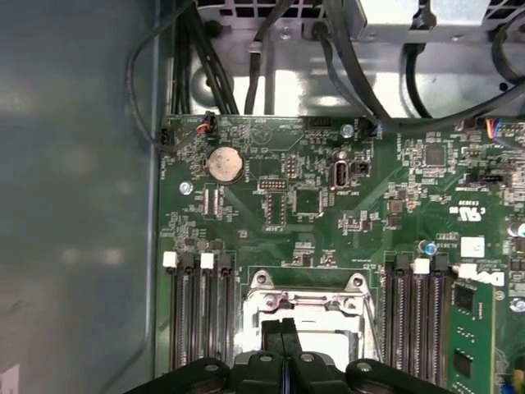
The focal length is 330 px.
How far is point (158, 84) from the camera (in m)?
0.193
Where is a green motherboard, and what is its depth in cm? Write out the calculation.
Location: (376, 235)
Opposite edges: (339, 364), (344, 118)
Span in pixels = sqrt((344 - 339)**2 + (364 - 118)**2) = 246 px
Actual span ~ 14.1 cm
Distance from the camera = focal length * actual span / span in pixels = 330 * 14.1 / 246 = 18.9 cm
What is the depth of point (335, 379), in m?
0.094
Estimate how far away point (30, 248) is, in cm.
9.6
